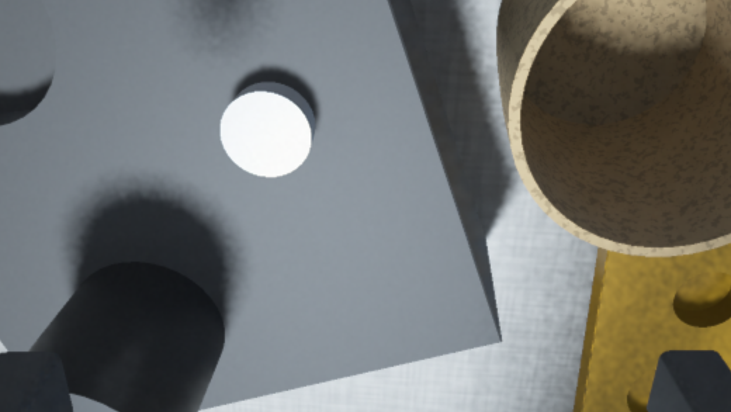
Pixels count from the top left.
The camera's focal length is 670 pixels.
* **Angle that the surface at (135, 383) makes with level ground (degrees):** 90
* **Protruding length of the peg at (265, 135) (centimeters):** 0.8
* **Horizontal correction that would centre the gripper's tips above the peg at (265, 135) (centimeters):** 3.2
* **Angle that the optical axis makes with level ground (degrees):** 61
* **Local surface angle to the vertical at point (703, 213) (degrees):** 2
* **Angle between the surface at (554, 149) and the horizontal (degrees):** 86
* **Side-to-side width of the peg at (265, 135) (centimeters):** 2.2
